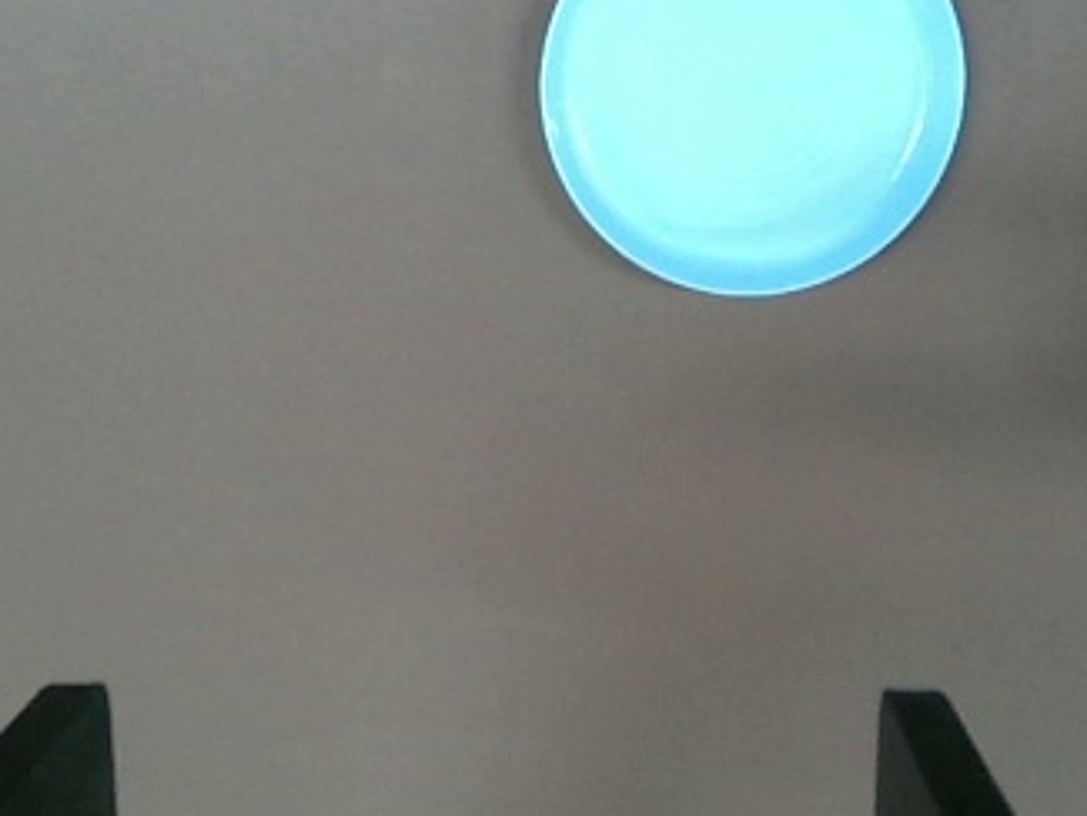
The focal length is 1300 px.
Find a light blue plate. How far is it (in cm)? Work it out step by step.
Location: (754, 55)
Edge pixels: (543, 83), (964, 83)
Size in pixels = 964 − 543 = 421 px
Real size ≈ 18.6 cm
Depth = focal length × real size ÷ size in pixels = 1300 × 18.6 ÷ 421 = 57.4 cm
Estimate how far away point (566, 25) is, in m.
0.573
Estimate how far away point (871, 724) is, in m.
0.647
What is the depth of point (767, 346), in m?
0.612
